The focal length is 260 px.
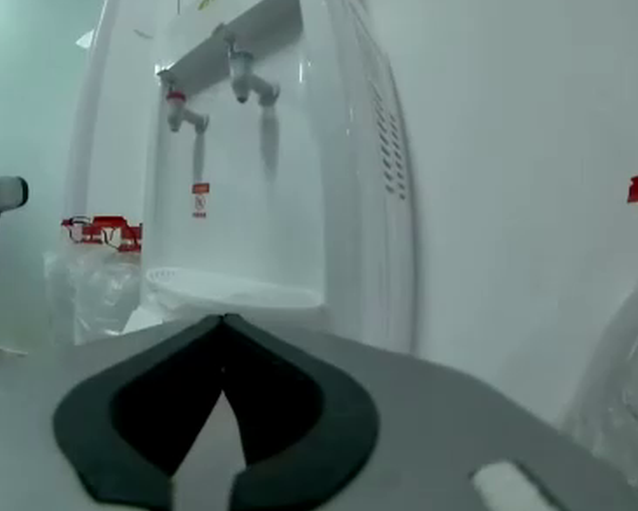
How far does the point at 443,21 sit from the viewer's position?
35.1 centimetres

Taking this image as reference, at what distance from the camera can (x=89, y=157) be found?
0.64 meters

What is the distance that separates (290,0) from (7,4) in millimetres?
1223

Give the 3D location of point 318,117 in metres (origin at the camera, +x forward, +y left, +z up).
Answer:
(0.193, -0.004, 0.106)

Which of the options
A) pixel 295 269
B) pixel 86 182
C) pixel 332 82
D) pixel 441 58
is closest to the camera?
pixel 332 82

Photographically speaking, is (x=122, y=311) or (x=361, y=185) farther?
(x=122, y=311)

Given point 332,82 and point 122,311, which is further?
point 122,311

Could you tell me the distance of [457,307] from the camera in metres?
0.41

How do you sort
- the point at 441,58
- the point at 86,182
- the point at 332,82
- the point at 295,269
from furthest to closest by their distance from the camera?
the point at 86,182, the point at 441,58, the point at 295,269, the point at 332,82

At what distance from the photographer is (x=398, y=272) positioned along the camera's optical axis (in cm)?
33.4

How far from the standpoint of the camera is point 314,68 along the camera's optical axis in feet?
0.62

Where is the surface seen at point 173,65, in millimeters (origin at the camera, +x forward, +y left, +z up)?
(255, 183, 253)

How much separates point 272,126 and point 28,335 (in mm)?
1067

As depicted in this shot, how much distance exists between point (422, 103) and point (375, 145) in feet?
0.80

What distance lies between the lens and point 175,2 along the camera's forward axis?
64.7cm

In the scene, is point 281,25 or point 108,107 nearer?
point 281,25

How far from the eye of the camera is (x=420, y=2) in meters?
0.36

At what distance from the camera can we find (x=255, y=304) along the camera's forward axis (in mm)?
202

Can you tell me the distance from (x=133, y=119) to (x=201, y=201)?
826 millimetres

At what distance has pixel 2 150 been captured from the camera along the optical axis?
1.318 ft

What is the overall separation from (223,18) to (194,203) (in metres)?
0.23

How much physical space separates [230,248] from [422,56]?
17.23 inches

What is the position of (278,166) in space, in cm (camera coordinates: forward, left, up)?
(24.5, 3.7, 8.5)
